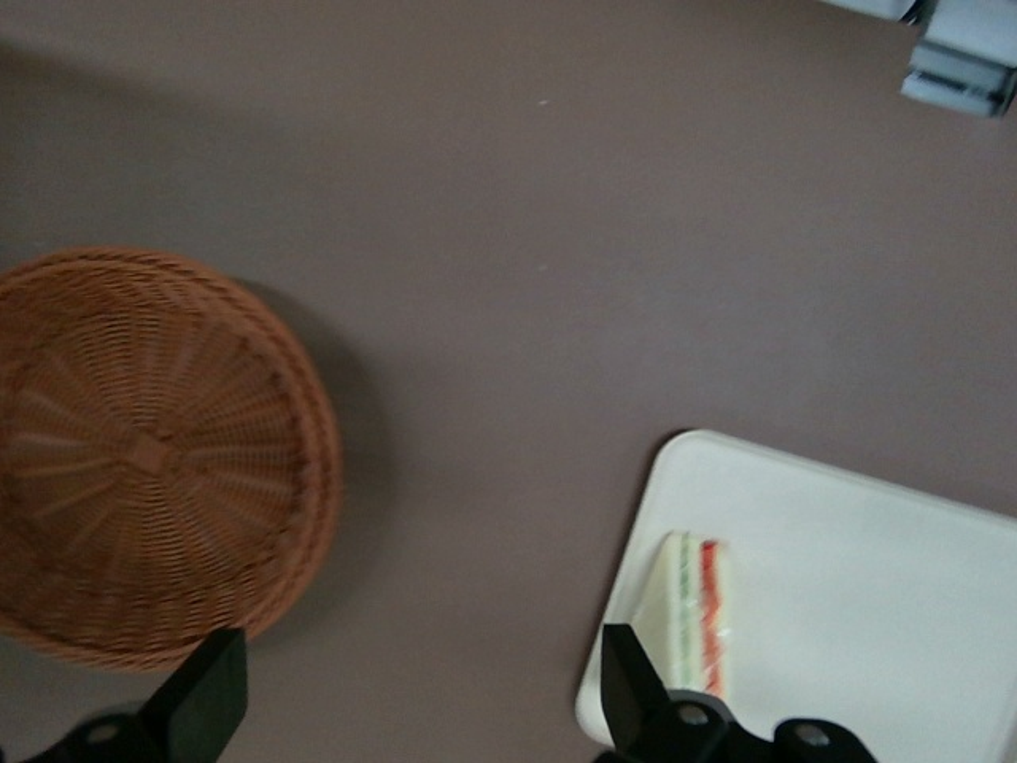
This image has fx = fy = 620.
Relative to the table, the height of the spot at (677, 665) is 7cm.
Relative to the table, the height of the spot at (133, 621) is 3cm.
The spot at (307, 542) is 4cm above the table.
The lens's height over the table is 47cm.
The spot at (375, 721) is 0cm above the table.
